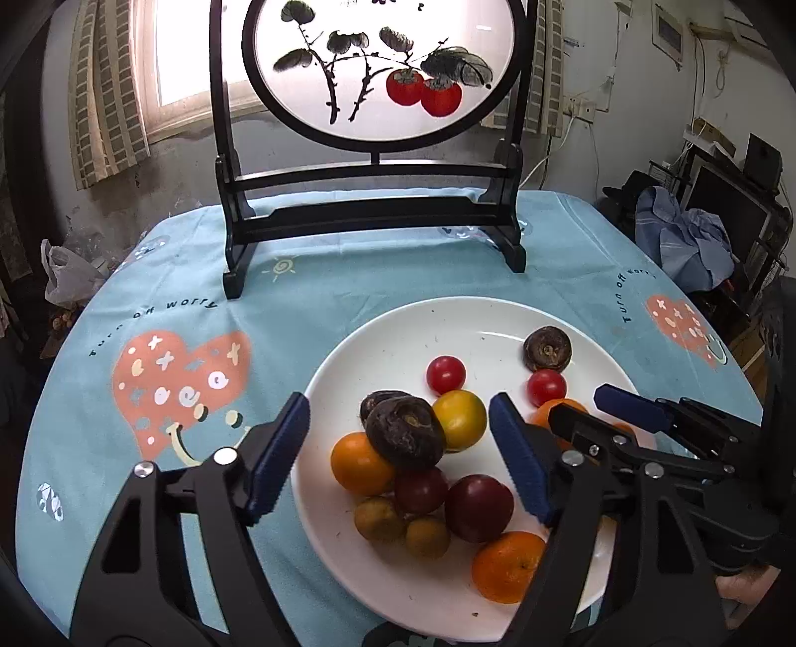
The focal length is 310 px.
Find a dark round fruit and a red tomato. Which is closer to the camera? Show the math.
Dark round fruit: at (479, 506), depth ≈ 13.0 cm
Red tomato: at (446, 374), depth ≈ 20.9 cm
Depths: 13.0 < 20.9
Closer to the camera: dark round fruit
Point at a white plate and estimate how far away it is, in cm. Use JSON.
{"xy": [493, 372], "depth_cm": 23.8}
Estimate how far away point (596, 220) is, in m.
0.471
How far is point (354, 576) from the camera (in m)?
0.110
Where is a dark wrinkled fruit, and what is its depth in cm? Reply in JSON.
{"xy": [404, 430], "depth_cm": 14.7}
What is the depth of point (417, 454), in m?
0.142
